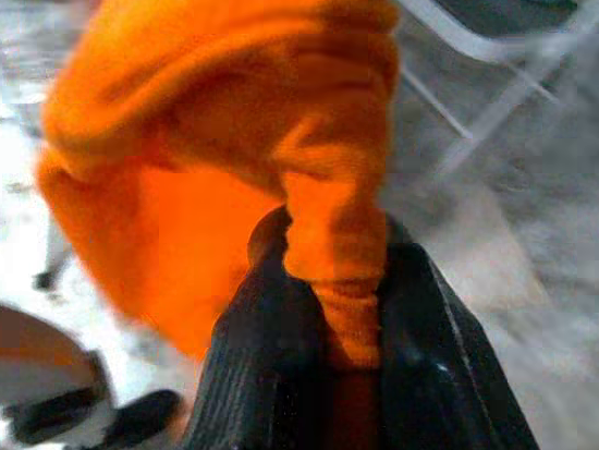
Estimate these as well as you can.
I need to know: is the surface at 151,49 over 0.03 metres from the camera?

Yes.

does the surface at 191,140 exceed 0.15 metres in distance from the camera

No.

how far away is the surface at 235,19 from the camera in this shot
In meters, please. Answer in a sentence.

The range from the camera to the surface at 235,19 is 0.061 metres.

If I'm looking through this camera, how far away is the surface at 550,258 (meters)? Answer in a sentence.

The camera sees the surface at 550,258 at a depth of 0.965 metres.

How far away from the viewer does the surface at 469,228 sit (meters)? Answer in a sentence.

The camera sees the surface at 469,228 at a depth of 0.993 metres.

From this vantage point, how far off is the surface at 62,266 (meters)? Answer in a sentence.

The distance between the camera and the surface at 62,266 comes out to 0.875 metres.

